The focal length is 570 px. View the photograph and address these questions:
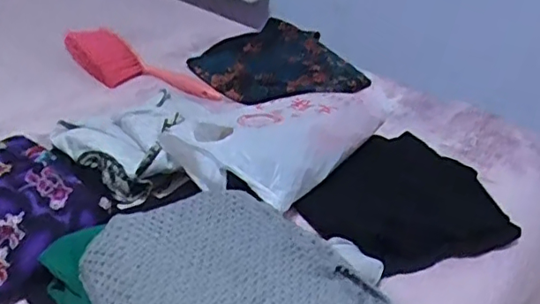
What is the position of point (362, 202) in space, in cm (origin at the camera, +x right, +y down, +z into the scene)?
(13.1, 7.2, 80.1)

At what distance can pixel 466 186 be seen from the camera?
878 millimetres

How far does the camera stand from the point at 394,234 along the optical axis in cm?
79.6

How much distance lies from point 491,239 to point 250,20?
4.302 ft

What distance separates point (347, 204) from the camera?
803 mm

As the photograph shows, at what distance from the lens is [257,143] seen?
808mm

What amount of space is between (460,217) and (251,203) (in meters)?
0.312

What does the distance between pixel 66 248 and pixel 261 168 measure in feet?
0.883

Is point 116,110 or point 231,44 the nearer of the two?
point 116,110

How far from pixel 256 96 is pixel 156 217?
1.800 feet

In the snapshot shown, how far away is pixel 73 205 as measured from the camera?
739 millimetres

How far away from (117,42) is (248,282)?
79.0 centimetres

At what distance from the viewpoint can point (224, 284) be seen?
598 millimetres

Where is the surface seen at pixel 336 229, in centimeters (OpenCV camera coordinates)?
(9.6, 11.1, 81.6)

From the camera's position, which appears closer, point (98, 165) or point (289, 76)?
point (98, 165)

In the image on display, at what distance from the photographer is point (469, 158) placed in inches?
39.43

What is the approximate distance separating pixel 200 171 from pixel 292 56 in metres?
0.537

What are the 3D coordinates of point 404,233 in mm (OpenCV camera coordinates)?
(189, 114, 793)

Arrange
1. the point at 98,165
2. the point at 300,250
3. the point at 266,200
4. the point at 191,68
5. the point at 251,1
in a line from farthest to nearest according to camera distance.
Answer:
the point at 251,1
the point at 191,68
the point at 98,165
the point at 266,200
the point at 300,250

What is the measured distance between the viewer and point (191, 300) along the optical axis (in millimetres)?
576

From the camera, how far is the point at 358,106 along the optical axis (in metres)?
0.929

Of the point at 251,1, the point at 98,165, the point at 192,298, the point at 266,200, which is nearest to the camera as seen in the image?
the point at 192,298
